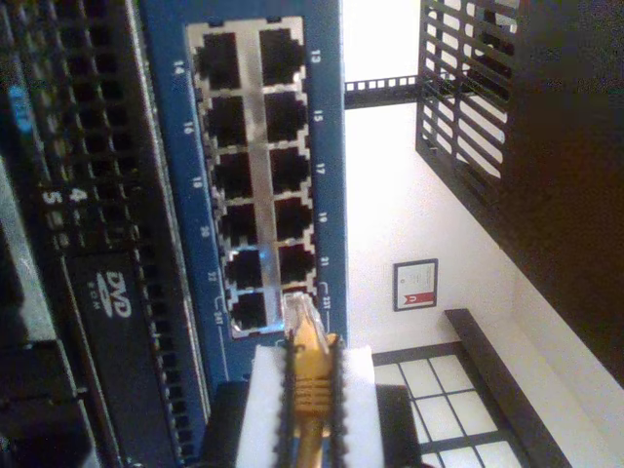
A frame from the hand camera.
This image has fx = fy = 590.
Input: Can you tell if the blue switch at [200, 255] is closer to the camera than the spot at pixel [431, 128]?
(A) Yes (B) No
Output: A
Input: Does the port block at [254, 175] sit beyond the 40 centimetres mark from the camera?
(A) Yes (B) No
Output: B
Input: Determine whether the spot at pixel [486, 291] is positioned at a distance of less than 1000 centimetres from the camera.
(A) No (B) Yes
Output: B
